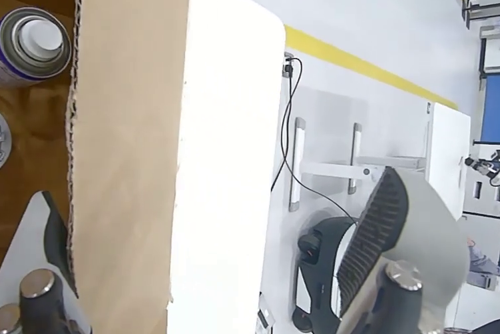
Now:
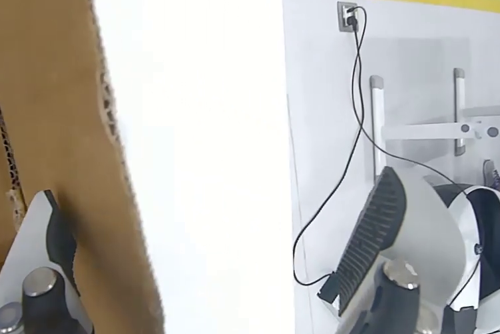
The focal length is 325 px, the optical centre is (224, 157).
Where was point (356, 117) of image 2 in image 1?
[282, 150]
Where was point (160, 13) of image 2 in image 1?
[203, 39]
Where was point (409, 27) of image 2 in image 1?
[328, 82]
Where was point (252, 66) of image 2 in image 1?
[256, 96]
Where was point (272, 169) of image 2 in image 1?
[258, 182]
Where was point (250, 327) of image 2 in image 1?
[225, 317]
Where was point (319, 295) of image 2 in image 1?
hidden
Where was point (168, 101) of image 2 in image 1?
[198, 113]
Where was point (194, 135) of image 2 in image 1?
[211, 144]
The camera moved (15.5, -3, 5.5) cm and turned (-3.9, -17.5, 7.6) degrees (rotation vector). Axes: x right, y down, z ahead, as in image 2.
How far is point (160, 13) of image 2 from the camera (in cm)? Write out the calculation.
Same point in image 1: (203, 39)
Lens distortion: small
Without the rotation = (203, 39) rotated by (3.9, 17.5, -7.6) degrees = (286, 8)
Disparity in x = 286 − 160 = 126 px
Pixels from centre = 286 − 224 = 62 px
Depth = (focal length × move right − pixels from centre × move ahead) / disparity = (325 × 15.5 − 62 × 5.5) / 126 = (5037.5 − 341) / 126 = 4696.5 / 126 = 37.3 cm
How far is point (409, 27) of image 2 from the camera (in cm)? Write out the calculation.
Same point in image 1: (328, 82)
Lens distortion: too large to triangulate
Estimated depth ≈ 146.7 cm
